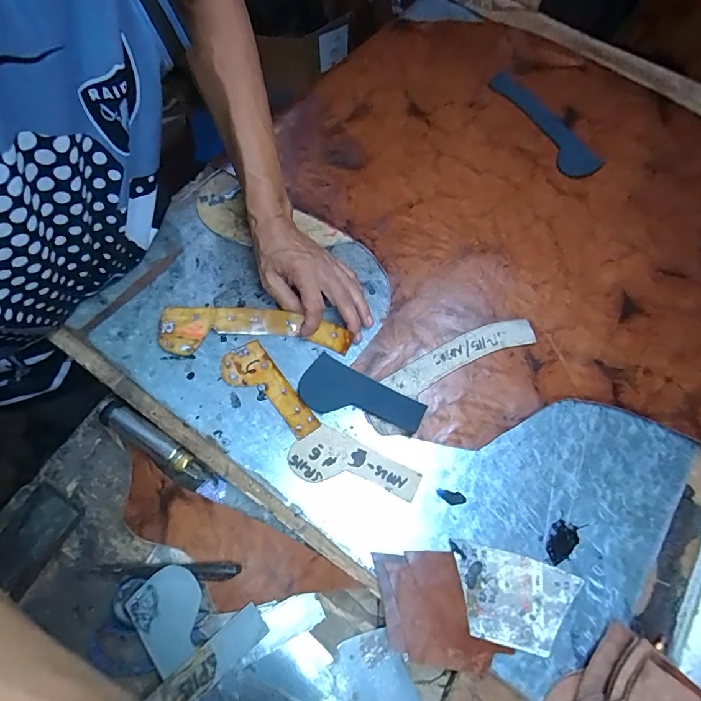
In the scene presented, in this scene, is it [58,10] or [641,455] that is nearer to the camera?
[58,10]

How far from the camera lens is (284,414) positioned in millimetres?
420

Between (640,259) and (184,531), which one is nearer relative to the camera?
(184,531)

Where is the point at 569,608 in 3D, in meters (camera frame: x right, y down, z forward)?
(0.195, 0.229, 0.368)

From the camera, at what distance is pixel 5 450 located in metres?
1.269

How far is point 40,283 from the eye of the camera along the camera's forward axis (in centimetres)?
33.3

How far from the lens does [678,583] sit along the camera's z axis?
386 millimetres

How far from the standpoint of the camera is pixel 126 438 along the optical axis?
0.420m

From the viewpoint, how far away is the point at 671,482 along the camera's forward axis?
418 mm

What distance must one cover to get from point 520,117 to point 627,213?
205 millimetres

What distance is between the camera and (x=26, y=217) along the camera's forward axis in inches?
10.89

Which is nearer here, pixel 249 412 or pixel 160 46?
pixel 160 46

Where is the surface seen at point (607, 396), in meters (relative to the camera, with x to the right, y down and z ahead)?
(0.275, 0.050, 0.443)

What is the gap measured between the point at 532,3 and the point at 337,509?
839 mm

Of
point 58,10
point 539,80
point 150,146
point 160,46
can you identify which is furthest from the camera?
point 539,80

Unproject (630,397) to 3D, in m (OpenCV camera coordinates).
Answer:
(0.299, 0.050, 0.442)

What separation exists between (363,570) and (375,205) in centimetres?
40.8

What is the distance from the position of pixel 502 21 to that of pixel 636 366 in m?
0.600

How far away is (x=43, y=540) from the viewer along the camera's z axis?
0.375 meters

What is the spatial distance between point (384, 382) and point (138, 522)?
274 millimetres

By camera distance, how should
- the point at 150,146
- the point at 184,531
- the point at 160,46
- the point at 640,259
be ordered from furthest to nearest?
the point at 640,259
the point at 184,531
the point at 150,146
the point at 160,46

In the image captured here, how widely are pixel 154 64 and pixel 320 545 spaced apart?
41.4 cm

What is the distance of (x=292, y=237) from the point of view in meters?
0.441
